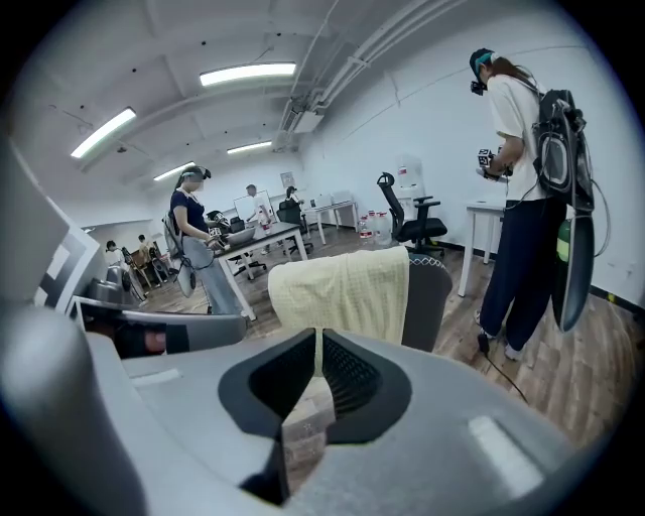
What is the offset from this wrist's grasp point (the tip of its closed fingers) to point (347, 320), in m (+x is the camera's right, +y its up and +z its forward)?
(0.044, -0.040, 0.097)

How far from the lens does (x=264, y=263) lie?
8.713ft

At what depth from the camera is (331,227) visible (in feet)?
14.178

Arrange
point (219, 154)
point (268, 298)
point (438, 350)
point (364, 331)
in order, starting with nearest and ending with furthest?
point (364, 331), point (438, 350), point (268, 298), point (219, 154)

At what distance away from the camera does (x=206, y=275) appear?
111.0 centimetres

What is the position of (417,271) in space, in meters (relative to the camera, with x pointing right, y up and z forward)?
(0.138, -0.024, 0.196)

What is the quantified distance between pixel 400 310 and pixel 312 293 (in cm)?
12.7

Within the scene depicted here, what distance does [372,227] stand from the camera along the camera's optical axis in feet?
7.826

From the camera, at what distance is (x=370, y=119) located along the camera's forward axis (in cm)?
194.9

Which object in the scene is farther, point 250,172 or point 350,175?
point 250,172

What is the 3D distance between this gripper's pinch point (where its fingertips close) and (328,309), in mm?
104

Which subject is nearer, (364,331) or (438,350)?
(364,331)

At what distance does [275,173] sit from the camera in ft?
15.050

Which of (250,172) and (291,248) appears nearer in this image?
(291,248)

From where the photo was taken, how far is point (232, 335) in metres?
0.113

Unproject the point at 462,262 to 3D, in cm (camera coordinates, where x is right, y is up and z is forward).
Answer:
(155.0, -8.2, 132.6)

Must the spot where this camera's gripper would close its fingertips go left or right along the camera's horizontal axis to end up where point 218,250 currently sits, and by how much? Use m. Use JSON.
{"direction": "left", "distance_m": 0.872}

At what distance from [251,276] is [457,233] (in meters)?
2.950

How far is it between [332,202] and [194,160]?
13.786 feet

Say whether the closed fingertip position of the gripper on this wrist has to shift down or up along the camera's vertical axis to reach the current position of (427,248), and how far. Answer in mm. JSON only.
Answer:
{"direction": "up", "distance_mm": 133}

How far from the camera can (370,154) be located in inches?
89.95

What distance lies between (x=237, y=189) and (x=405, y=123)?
4.633 meters

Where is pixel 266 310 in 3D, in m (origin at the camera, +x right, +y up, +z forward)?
(-0.554, -0.567, 1.446)

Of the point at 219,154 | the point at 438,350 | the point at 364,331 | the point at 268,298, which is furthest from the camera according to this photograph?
the point at 219,154

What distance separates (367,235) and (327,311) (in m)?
2.361

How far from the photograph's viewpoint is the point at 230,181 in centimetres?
404.8

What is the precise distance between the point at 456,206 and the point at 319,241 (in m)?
2.506
